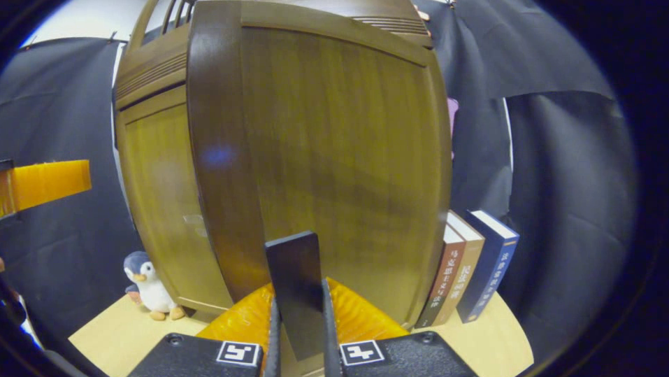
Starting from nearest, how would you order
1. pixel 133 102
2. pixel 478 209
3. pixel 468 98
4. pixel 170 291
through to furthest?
1. pixel 133 102
2. pixel 170 291
3. pixel 468 98
4. pixel 478 209

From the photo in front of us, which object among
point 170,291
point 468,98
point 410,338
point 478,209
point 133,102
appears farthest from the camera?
point 478,209

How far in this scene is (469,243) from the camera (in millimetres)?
344

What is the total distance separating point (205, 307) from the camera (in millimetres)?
366

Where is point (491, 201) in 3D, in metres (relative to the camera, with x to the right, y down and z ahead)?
(0.760, 0.063, 0.888)

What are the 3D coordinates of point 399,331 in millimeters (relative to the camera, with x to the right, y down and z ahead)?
(32, 70, 77)

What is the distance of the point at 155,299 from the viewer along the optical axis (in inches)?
14.53

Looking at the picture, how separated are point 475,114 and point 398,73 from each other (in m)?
0.864

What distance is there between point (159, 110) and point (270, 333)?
1.247 ft

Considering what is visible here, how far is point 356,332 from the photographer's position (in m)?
0.079

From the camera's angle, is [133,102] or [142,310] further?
[142,310]

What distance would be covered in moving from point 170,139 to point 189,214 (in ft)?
0.467

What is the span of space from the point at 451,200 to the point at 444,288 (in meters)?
0.654

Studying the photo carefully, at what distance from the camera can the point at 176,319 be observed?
0.392m

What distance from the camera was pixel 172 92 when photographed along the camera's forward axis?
253 mm

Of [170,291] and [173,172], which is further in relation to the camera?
[170,291]

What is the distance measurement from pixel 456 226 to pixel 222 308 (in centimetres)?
52.3

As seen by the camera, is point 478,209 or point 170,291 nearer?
point 170,291

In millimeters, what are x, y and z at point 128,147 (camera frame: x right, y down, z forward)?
(-366, -92, 273)

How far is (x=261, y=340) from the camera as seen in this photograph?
70 mm

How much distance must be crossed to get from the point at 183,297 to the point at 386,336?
51.4 cm

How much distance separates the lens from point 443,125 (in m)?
0.250

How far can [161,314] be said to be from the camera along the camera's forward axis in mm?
372
